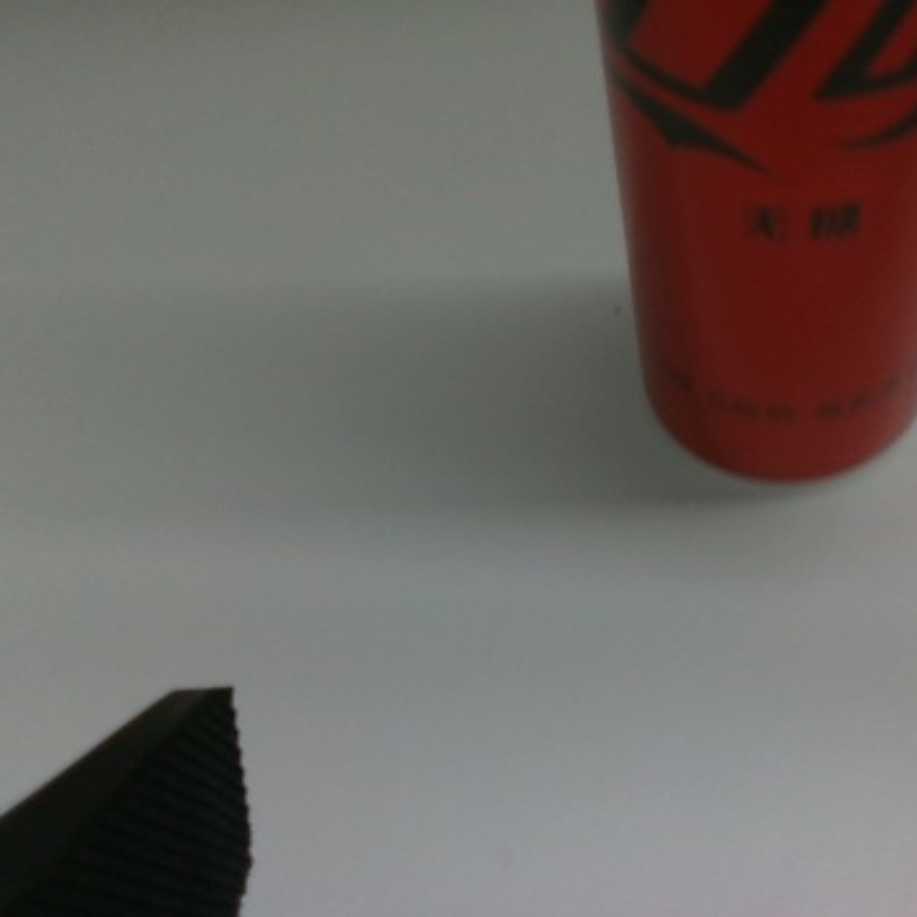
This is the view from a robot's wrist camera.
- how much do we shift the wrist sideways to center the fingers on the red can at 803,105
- Should be 23mm right.
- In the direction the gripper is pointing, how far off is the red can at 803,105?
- 47mm ahead.
